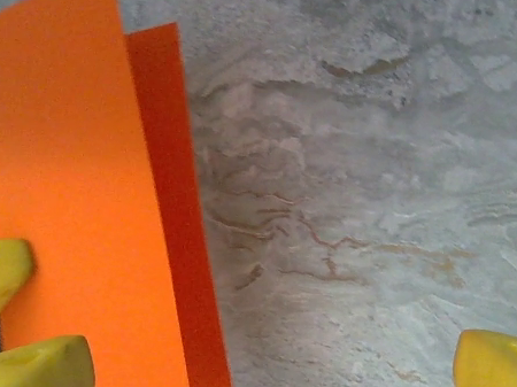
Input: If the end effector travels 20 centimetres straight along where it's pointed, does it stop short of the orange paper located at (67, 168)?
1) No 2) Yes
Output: 1)
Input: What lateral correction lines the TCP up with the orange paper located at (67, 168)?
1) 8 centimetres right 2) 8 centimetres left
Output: 2)
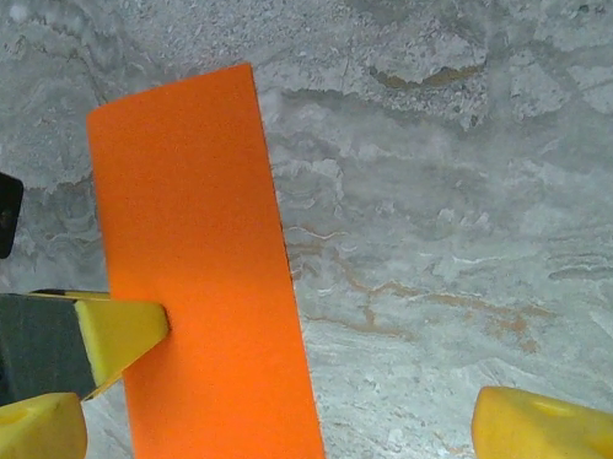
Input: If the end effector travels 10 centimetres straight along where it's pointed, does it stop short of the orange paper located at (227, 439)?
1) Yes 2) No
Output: 2)
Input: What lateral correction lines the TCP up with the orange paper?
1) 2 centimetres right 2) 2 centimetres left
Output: 2)
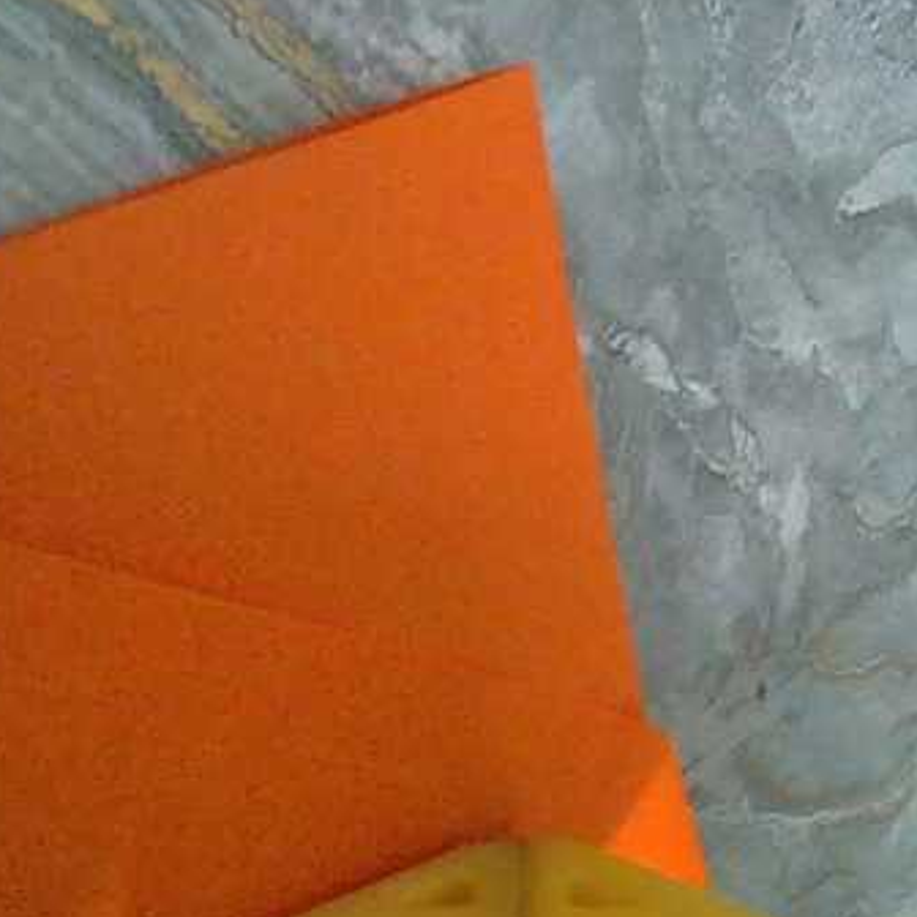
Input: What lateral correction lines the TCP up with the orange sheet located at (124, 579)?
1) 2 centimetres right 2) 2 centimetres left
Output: 2)
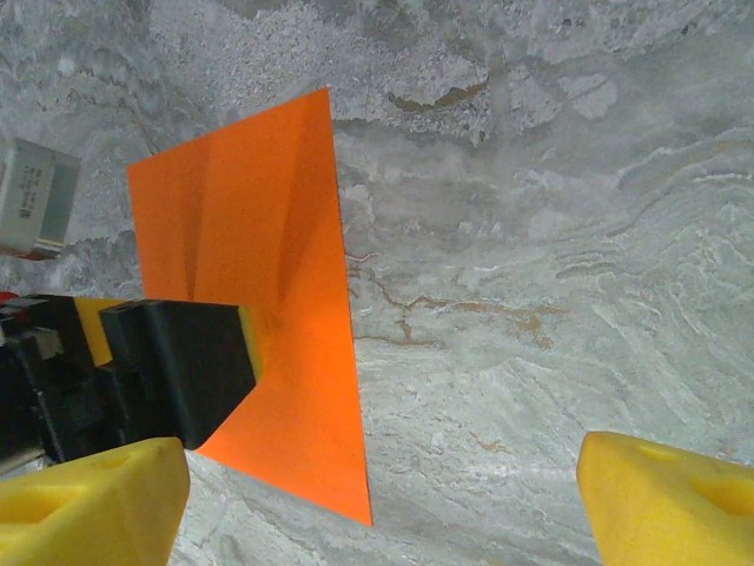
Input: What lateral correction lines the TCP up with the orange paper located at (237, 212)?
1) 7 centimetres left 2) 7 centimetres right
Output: 1)
